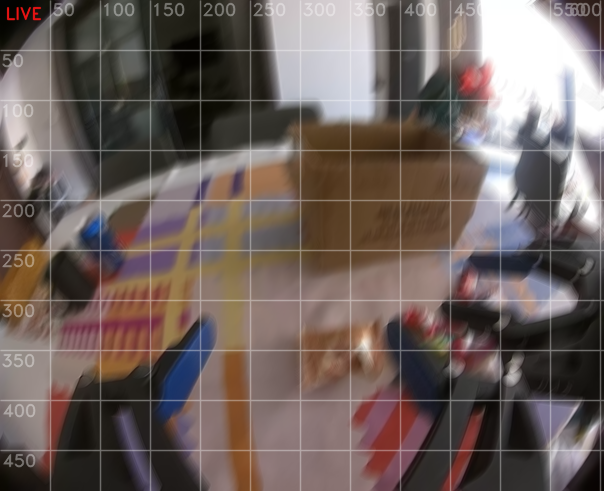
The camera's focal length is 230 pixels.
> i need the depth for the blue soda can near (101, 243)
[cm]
28.5 centimeters.
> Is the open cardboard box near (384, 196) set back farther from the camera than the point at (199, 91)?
No.
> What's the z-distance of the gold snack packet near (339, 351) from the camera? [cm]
19.2 centimeters.
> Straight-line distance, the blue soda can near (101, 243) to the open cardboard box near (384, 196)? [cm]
42.6 centimeters.
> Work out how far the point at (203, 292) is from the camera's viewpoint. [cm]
29.1 centimeters.
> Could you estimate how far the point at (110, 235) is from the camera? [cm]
30.6 centimeters.
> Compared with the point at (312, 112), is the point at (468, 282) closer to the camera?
Yes.
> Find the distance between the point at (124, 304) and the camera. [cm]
28.2 centimeters.
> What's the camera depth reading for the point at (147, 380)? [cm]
6.0 centimeters.
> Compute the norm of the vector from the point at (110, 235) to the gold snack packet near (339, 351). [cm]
40.3 centimeters.
